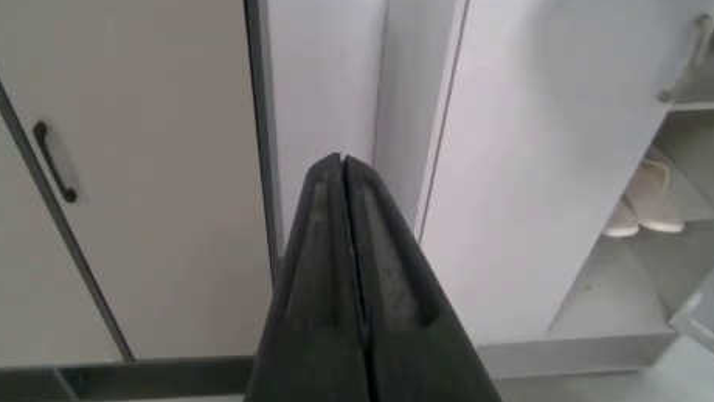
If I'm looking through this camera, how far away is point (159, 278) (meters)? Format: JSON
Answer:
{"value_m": 0.711}
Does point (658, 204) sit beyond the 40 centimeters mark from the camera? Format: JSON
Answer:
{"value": true}
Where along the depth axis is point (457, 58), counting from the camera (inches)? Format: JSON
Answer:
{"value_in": 21.0}
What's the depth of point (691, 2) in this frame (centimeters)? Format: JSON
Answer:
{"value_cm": 53.0}
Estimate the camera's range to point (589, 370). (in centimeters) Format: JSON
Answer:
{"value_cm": 109.5}
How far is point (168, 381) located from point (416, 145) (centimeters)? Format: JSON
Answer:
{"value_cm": 65.4}
